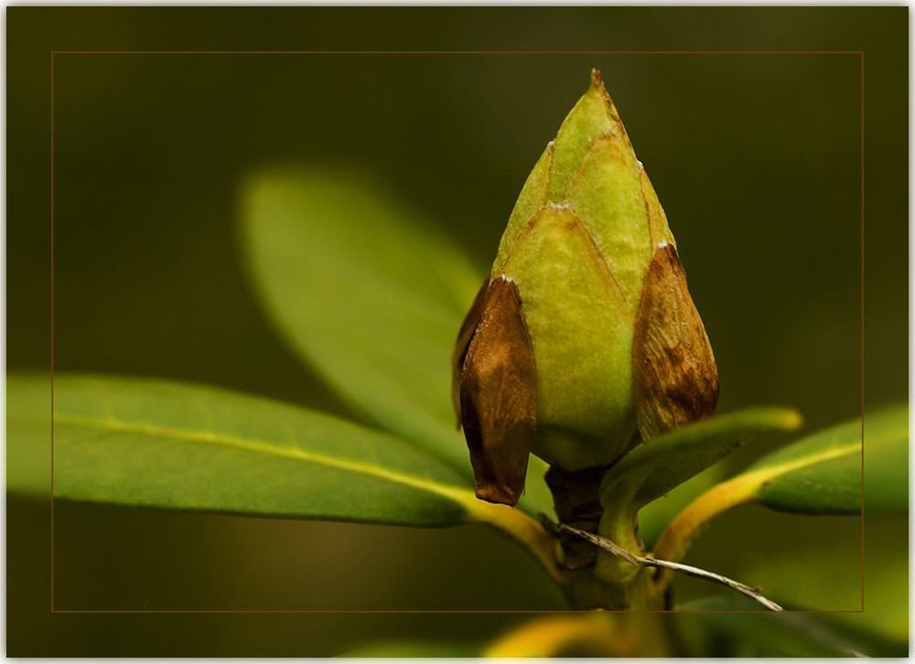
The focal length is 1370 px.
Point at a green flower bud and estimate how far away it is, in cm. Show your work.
Location: (580, 315)
Edges: (514, 502), (598, 74)
Size in pixels = sqrt((598 - 514)^2 + (502 - 74)^2) = 436 px
Actual size: about 3.1 cm
Distance from the camera = focal length * actual size / size in pixels = 1370 * 3.1 / 436 = 9.7 cm
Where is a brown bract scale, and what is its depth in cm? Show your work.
Location: (499, 395)
Edges: (499, 278), (499, 501)
Size in pixels = 501 - 278 = 223 px
Actual size: about 1.6 cm
Distance from the camera = focal length * actual size / size in pixels = 1370 * 1.6 / 223 = 9.8 cm
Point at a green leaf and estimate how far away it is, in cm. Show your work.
Location: (237, 457)
Edges: (54, 428), (471, 494)
Size in pixels = sqrt((471 - 54)^2 + (494 - 428)^2) = 422 px
Actual size: about 3.6 cm
Distance from the camera = focal length * actual size / size in pixels = 1370 * 3.6 / 422 = 11.7 cm
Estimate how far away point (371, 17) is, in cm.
13.9
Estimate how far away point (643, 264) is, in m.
0.10
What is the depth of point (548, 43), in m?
0.14
